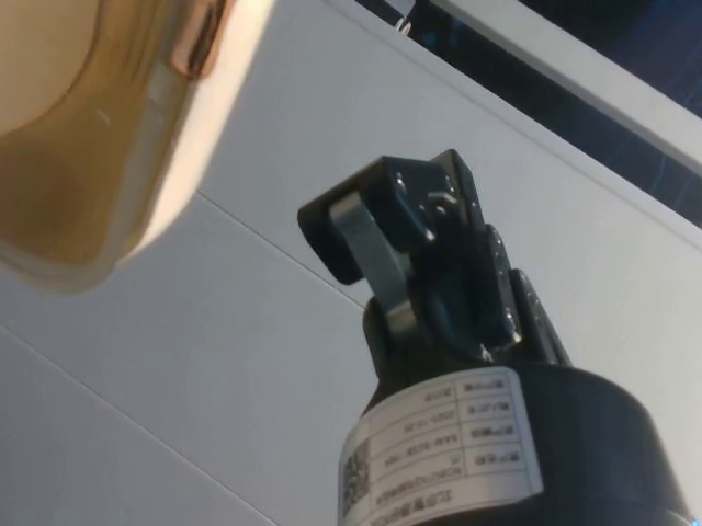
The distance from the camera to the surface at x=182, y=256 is 122.7 cm.
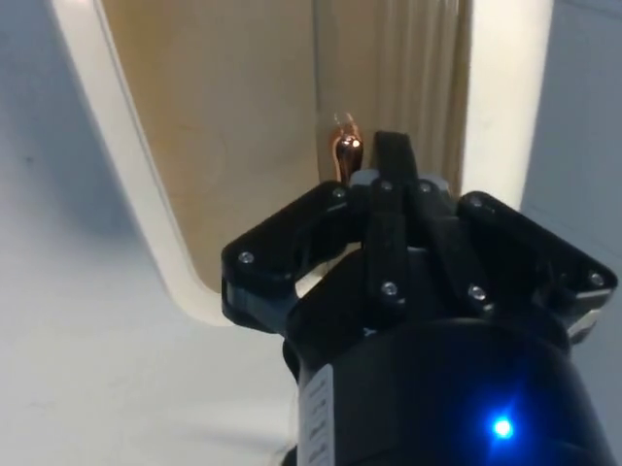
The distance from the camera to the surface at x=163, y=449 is 66.3 cm.
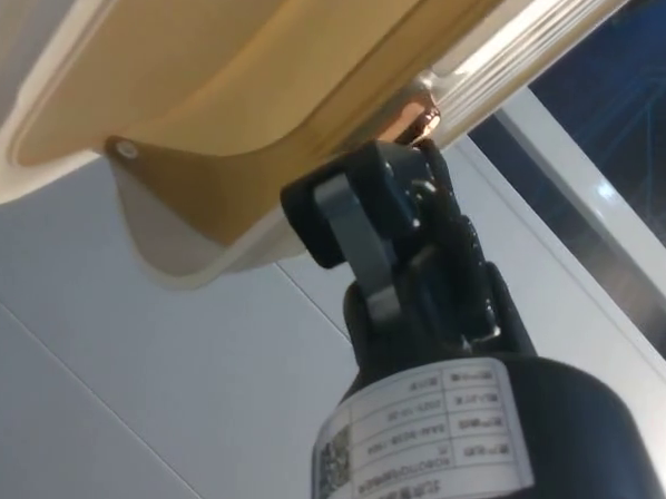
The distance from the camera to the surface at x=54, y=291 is 127.5 cm.
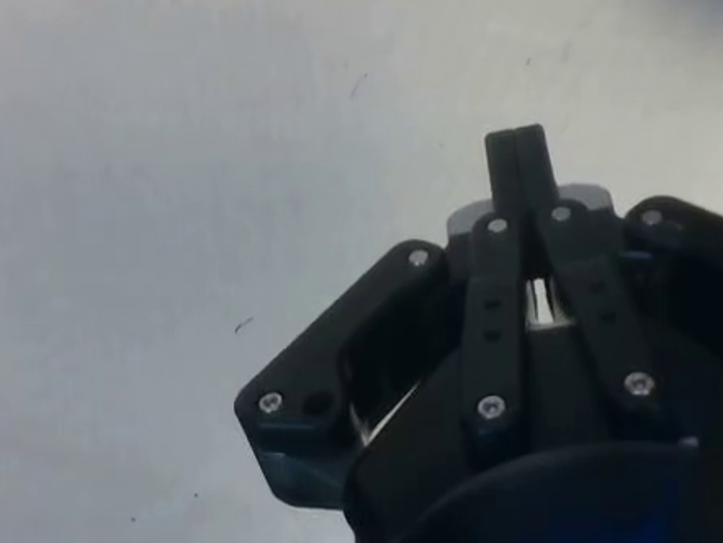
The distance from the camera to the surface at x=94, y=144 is 52.3 cm.
